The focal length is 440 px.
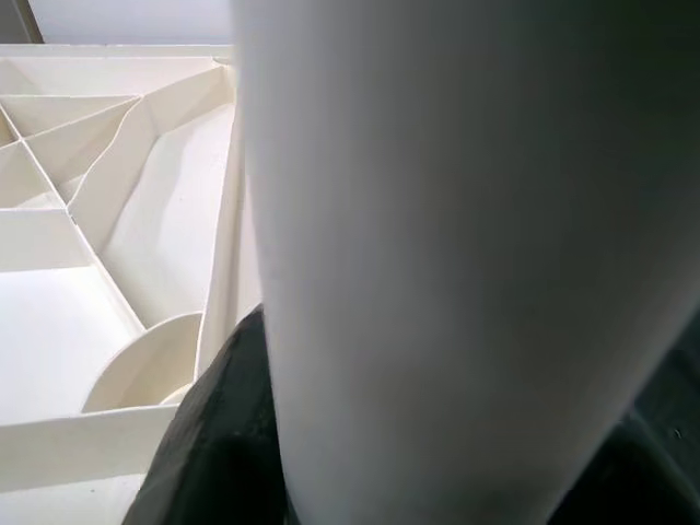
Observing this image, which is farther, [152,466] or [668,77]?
[152,466]

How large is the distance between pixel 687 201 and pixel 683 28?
0.055ft

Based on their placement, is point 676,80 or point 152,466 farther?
point 152,466

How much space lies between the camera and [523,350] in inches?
2.03

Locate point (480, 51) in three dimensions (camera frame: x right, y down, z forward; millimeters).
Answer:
(12, -18, 39)

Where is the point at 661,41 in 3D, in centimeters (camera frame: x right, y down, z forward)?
(2.7, -1.9, 3.9)

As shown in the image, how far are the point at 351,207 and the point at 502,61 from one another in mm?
20

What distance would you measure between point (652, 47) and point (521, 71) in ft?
0.038

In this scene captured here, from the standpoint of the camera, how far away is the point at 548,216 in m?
0.045

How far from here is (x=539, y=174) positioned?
0.043 m

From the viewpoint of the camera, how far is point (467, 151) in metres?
0.043

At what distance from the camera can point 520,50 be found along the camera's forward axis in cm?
3.9

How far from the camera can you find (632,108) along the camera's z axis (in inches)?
1.62

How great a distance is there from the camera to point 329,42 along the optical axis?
0.143ft

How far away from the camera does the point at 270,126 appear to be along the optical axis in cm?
5.2

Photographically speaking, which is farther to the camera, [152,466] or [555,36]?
[152,466]

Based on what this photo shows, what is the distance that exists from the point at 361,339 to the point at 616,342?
1.25 inches

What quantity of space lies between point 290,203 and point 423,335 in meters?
0.022

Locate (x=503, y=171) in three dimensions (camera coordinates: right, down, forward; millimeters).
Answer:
(15, -8, 43)

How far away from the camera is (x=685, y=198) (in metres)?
0.045
